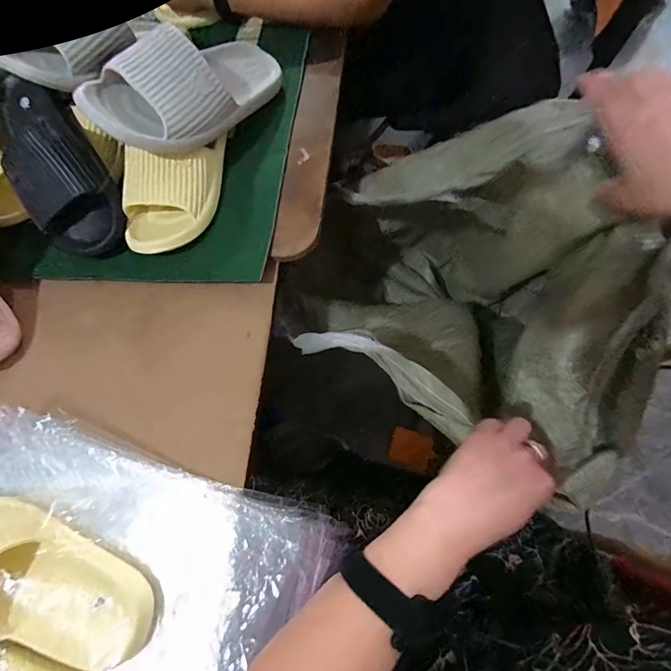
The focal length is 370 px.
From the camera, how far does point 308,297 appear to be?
634 mm

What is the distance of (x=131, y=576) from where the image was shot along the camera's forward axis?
0.344 metres

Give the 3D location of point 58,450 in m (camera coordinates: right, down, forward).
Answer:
(-0.289, 0.119, 0.390)

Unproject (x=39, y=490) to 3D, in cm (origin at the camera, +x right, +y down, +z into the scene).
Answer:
(-30.0, 15.8, 38.0)

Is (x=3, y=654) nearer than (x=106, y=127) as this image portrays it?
Yes

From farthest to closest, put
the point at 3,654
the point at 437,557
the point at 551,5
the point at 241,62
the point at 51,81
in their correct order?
the point at 551,5, the point at 241,62, the point at 51,81, the point at 3,654, the point at 437,557

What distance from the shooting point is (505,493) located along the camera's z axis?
0.945ft

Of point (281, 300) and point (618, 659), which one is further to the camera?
point (281, 300)

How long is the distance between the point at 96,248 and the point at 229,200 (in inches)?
6.88

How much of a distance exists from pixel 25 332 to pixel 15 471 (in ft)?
0.586

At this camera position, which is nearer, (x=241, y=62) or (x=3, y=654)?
(x=3, y=654)

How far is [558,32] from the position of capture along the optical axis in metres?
1.811

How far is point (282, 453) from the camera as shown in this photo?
42.2 centimetres

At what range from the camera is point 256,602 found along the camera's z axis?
34.0 cm

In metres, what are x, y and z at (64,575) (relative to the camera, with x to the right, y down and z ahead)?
(-0.245, 0.216, 0.338)

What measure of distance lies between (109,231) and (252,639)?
46.7cm

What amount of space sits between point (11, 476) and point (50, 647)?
170 millimetres

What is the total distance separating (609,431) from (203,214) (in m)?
0.506

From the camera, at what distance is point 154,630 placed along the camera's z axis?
33.2cm

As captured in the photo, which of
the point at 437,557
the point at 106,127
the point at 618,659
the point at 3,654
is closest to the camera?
the point at 618,659

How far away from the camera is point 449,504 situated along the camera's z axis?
29.0cm

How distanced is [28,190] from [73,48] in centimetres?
18.9

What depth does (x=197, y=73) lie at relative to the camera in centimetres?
42.6
